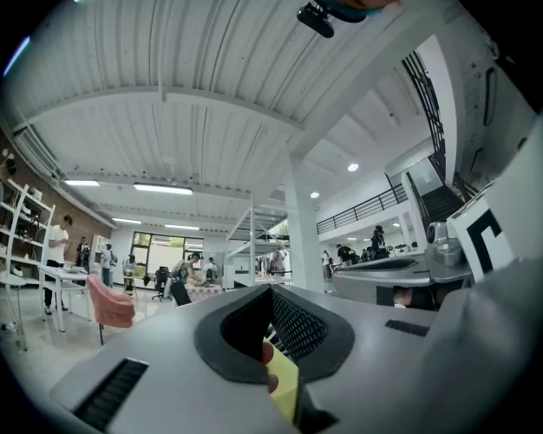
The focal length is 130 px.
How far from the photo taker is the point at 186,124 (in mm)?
1368

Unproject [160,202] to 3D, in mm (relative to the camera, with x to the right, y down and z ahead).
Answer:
(-3193, -437, 3089)

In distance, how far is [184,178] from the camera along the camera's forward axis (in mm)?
2359

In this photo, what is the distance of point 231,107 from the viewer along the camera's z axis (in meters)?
1.122

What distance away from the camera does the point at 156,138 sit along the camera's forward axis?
1414 millimetres

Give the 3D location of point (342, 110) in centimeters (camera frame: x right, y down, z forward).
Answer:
(77.0, -115.7, 109.0)

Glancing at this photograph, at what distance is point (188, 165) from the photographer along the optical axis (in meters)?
2.081

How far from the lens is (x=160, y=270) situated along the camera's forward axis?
10.972 feet

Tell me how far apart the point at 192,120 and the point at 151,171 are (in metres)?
1.531

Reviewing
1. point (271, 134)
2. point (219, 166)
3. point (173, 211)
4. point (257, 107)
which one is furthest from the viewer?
point (173, 211)

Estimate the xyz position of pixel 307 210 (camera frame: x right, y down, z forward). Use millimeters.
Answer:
(410, -80, 1461)

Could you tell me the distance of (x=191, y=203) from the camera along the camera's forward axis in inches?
131.07

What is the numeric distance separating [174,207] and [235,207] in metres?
1.917

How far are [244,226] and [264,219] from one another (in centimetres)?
44.6

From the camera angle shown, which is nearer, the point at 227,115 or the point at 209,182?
the point at 227,115

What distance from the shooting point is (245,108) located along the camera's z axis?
3.772ft

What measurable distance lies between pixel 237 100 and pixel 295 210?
142.3cm

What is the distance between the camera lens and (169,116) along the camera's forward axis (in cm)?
119.4

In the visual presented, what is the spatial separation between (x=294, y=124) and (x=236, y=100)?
0.733m

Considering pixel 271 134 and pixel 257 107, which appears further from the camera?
pixel 271 134

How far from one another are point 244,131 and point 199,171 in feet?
3.970

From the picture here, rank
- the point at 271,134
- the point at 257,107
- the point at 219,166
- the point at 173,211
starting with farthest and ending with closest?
the point at 173,211, the point at 219,166, the point at 271,134, the point at 257,107

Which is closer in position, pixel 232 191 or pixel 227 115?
pixel 227 115
